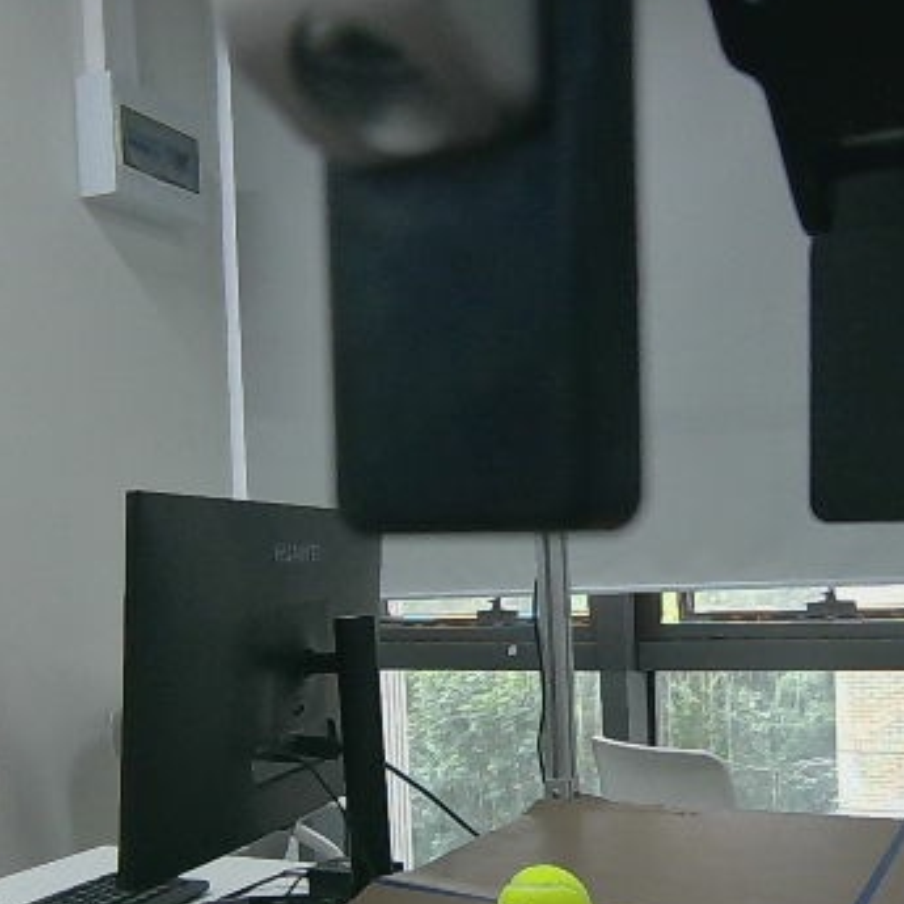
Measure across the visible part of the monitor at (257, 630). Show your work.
Actual span ≈ 31.2 cm
Opposite edges: (255, 838), (259, 503)
Apparent span = √((259 - 255)² + (838 - 503)²) = 335 px
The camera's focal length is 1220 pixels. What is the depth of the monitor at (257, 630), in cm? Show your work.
Depth = focal length × actual span / apparent span = 1220 × 31.2 / 335 = 113.6 cm
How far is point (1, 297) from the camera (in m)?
2.271
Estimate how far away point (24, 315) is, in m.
2.323
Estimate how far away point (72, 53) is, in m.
2.451
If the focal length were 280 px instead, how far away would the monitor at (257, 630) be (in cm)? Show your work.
Depth = focal length × actual span / apparent span = 280 × 31.2 / 335 = 26.1 cm
